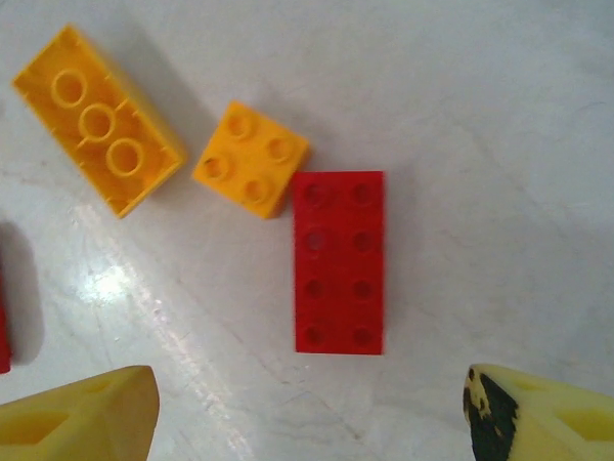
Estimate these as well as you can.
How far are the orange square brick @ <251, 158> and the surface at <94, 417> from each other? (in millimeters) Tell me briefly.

About 94 mm, straight-line.

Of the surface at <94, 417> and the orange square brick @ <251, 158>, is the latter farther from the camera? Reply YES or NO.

YES

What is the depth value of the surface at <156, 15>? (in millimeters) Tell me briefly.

I'd say 160 mm.

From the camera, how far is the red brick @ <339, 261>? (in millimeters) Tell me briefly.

136 mm from the camera.

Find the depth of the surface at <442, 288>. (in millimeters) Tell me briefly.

Depth: 154 mm.

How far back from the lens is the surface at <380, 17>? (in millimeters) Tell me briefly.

About 152 mm.

